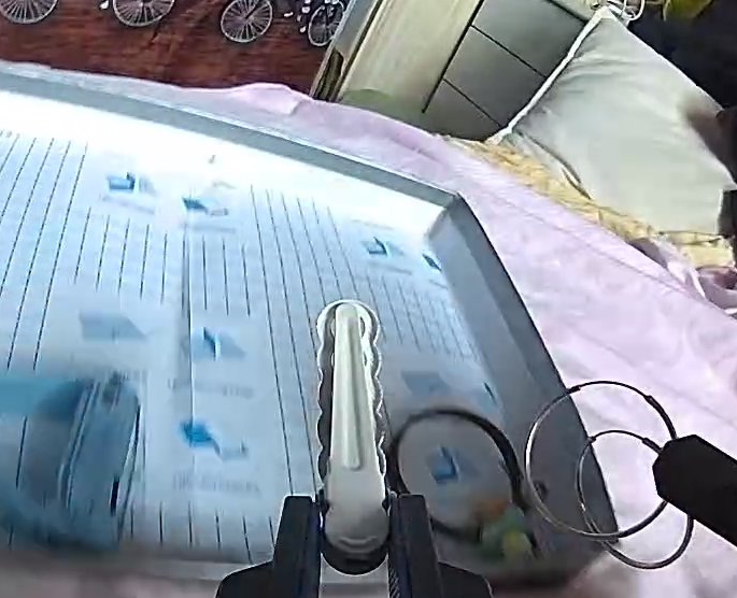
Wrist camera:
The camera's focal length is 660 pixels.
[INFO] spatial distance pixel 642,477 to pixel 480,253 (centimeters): 15.6
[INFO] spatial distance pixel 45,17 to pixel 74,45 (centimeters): 6.6
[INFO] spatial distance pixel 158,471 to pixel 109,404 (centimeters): 4.7
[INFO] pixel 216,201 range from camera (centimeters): 34.1
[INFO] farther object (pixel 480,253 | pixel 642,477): pixel 480,253
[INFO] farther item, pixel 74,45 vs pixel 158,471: pixel 74,45
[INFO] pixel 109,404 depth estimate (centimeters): 17.4
